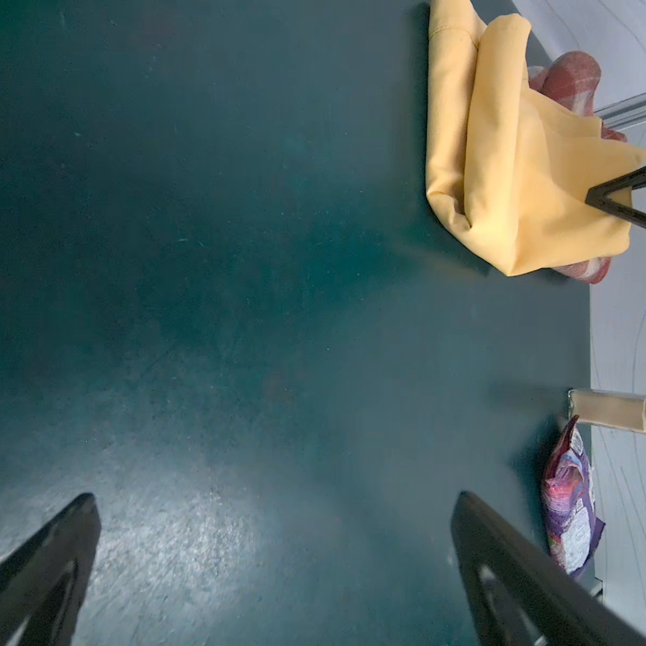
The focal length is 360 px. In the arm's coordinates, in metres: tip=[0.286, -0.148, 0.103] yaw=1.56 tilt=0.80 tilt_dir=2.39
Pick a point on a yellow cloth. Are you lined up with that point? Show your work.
Yellow cloth: pixel (490, 196)
Going straight down, the gripper lands at: (155, 444)
Offset right in the picture ≈ 0.259 m
Offset up in the picture ≈ 0.158 m
Picture right, in the arm's axes = (cos(yaw), sin(yaw)) = (cos(1.56), sin(1.56)) = (0.011, 1.000)
Picture up, in the arm's axes = (-sin(yaw), cos(yaw)) = (-1.000, 0.011)
Move = offset right * picture right + offset up * picture up = 0.259 * (0.011, 1.000) + 0.158 * (-1.000, 0.011) = (-0.155, 0.261) m
Goal = tip + move = (0.286, -0.148) + (-0.155, 0.261) = (0.131, 0.113) m
Distance to move = sqrt((-0.155)^2 + 0.261^2) = 0.304 m
Lined up (within 0.02 m)? 0.304 >= 0.02, so no
